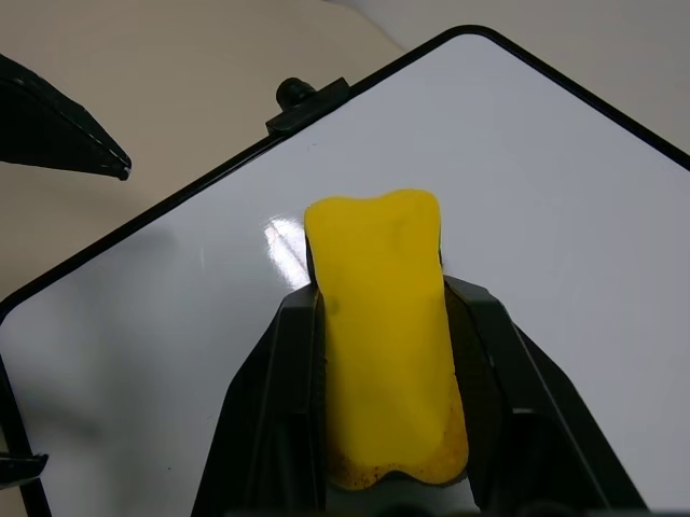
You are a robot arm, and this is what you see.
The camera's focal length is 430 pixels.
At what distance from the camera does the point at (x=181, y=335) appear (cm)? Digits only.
12
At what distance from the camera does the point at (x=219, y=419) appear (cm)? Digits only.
6
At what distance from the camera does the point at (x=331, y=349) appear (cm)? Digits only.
9
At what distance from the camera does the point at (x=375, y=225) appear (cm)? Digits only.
10
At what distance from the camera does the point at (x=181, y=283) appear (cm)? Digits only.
12
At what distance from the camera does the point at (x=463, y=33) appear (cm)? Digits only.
16
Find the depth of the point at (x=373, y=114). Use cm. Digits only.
15
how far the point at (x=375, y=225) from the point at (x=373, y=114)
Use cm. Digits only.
6
